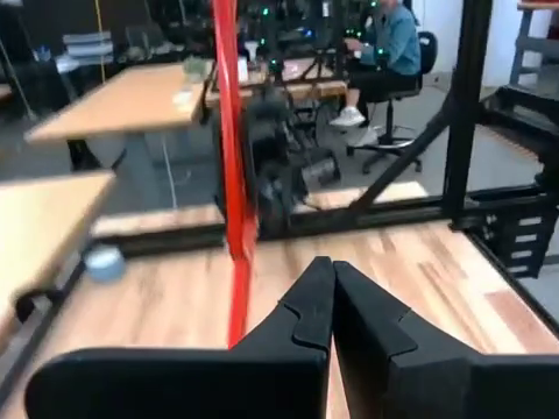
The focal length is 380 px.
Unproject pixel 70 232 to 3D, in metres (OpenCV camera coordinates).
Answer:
(-0.467, 0.051, 0.861)

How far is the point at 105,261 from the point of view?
0.694 m

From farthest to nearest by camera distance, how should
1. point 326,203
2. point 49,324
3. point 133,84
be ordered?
point 133,84 → point 326,203 → point 49,324

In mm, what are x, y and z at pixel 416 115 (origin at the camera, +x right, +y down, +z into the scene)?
(1368, -936, 3707)

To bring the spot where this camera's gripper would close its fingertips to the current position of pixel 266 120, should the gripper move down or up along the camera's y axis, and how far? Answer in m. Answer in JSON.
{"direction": "up", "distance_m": 0.151}

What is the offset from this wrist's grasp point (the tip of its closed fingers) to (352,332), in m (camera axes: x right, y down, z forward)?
(0.000, 0.005, -0.032)

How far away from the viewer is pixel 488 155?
2.888 m

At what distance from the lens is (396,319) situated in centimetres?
6.9

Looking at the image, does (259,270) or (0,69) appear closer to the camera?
(259,270)

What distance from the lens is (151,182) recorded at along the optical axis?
2341 mm

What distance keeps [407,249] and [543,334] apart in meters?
0.255

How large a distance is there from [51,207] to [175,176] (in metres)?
2.169

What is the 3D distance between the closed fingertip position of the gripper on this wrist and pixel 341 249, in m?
0.621

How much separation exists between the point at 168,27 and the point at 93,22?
0.818m

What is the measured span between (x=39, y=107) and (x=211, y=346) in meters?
4.765

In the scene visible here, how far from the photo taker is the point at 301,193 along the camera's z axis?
535 millimetres

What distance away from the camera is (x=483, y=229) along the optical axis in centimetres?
77.6

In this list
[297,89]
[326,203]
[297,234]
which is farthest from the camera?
[297,89]

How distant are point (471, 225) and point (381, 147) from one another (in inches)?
100.63

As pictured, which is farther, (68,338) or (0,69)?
(0,69)

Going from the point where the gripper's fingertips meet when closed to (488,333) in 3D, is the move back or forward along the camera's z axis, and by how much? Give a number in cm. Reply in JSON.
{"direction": "forward", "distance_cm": 39.9}

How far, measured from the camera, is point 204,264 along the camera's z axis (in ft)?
2.367

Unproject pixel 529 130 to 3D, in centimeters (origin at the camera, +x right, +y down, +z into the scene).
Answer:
(54.9, -17.3, 79.9)

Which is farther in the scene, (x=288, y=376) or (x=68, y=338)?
(x=68, y=338)

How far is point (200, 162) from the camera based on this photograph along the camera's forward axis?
10.961ft

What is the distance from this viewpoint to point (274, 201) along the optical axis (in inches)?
19.72

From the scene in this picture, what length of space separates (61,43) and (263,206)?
16.345ft
